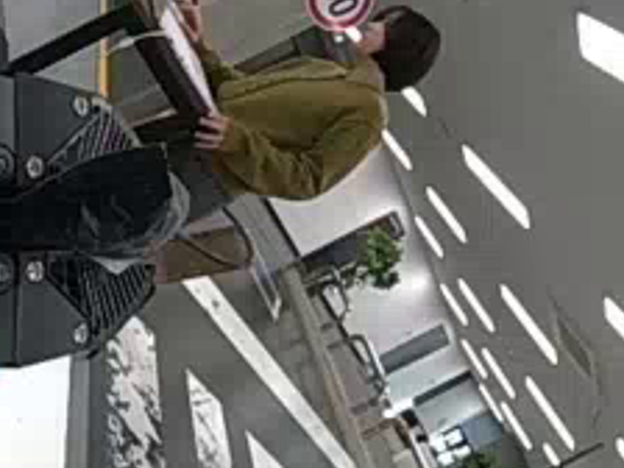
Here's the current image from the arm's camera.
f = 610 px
**So how far away from us is the point at (x=580, y=123) in this picture?
Options: 3.77 m | 2.21 m**
3.77 m

**How far do you reckon the point at (x=349, y=252) is from the point at (x=530, y=185)?
Options: 2.61 m | 3.98 m**
3.98 m

**What's the range from the camera to the point at (x=349, y=252)?
Options: 16.32 m | 56.44 m | 30.35 m | 8.78 m**
8.78 m

**The point at (x=377, y=366) is how far from the camera?
Options: 8.56 m | 6.09 m | 3.08 m | 4.33 m**
8.56 m

**From the camera's point of view, which is nearer: the point at (x=530, y=185) or the point at (x=162, y=346)?
Options: the point at (x=162, y=346) | the point at (x=530, y=185)**
the point at (x=162, y=346)

